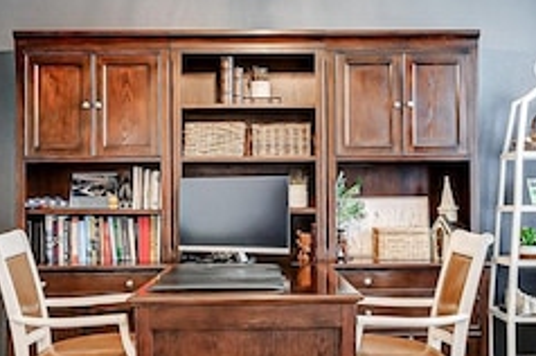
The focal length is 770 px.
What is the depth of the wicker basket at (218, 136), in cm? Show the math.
Opposite edges: (183, 138), (247, 139)
Actual size ≈ 34.2 cm
Size in the image = sqrt((247 - 183)^2 + (139 - 138)^2) = 64 px
Depth = focal length * actual size / size in the image = 770 * 34.2 / 64 = 411.5 cm
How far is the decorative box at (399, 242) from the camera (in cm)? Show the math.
Opposite edges: (373, 245), (432, 245)
Actual size ≈ 31.4 cm
Size in the image = 432 - 373 = 59 px
Depth = focal length * actual size / size in the image = 770 * 31.4 / 59 = 409.8 cm
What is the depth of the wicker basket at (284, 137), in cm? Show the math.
Opposite edges: (247, 139), (312, 139)
Actual size ≈ 34.6 cm
Size in the image = 312 - 247 = 65 px
Depth = focal length * actual size / size in the image = 770 * 34.6 / 65 = 409.9 cm
